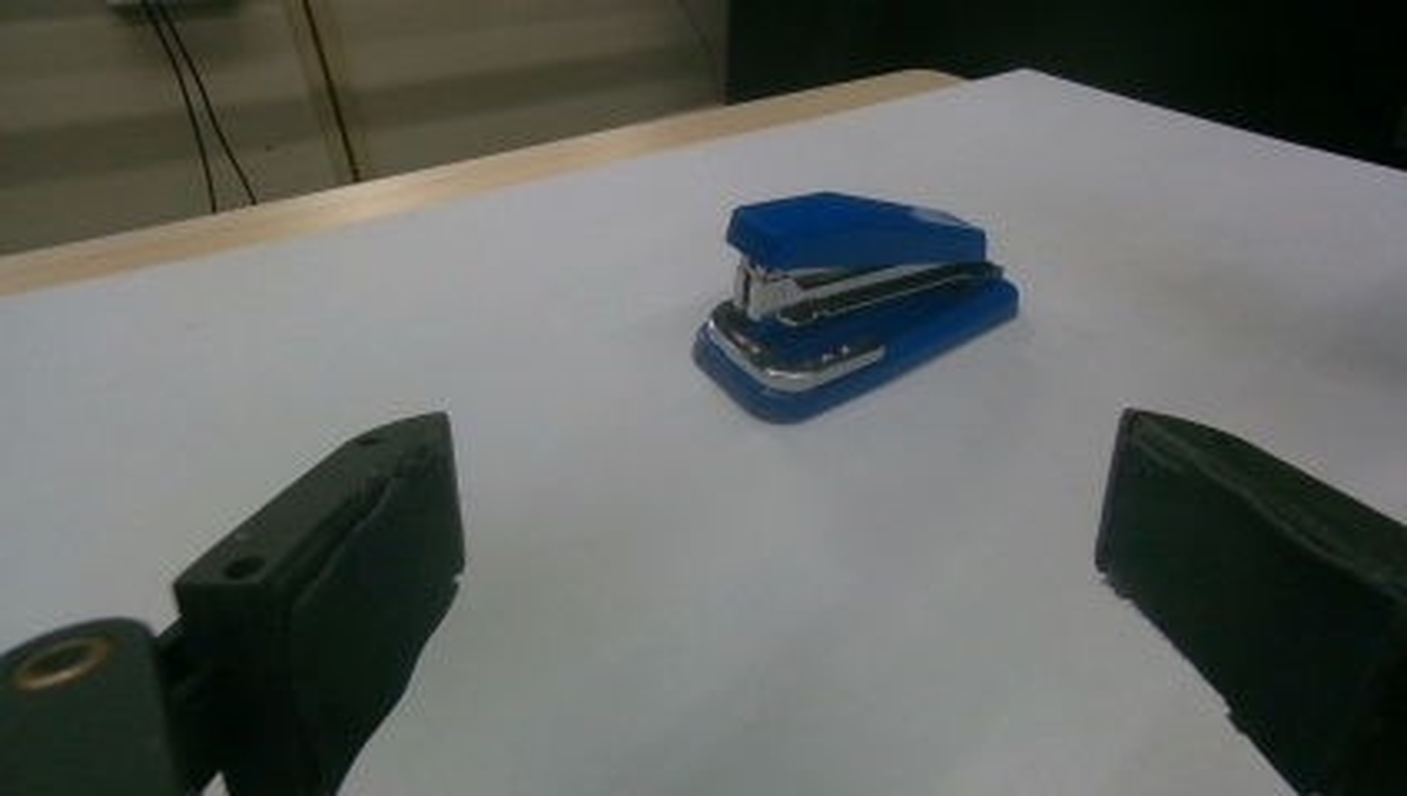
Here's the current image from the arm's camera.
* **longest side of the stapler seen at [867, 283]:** 0.108 metres.
